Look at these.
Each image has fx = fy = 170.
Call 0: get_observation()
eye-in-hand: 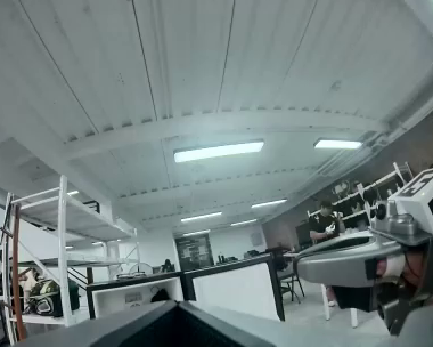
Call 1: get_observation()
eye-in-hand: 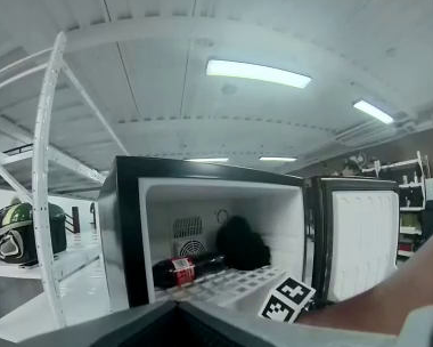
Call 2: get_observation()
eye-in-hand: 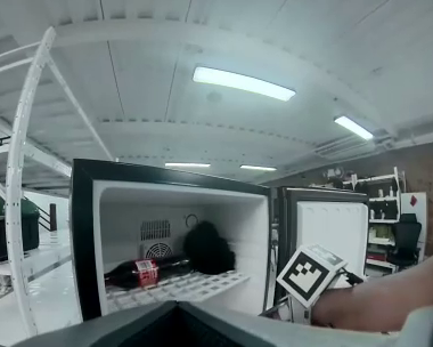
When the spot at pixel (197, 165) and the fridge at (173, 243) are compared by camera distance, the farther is the spot at pixel (197, 165).
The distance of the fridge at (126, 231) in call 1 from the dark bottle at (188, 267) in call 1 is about 0.22 meters.
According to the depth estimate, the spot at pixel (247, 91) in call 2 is 2.57 meters from the camera.
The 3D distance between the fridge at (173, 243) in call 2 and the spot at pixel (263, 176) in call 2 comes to 5.66 meters.
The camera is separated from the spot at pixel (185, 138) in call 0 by 2.43 meters.
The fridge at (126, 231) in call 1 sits 0.14 meters from the camera.
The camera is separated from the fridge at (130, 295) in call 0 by 0.63 meters.
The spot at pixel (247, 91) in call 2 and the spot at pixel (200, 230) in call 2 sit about 2.55 meters from each other.
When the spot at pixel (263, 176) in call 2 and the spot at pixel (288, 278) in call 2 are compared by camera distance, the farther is the spot at pixel (263, 176) in call 2.
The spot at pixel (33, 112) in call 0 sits 1.15 meters from the camera.
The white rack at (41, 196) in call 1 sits 0.36 meters from the camera.
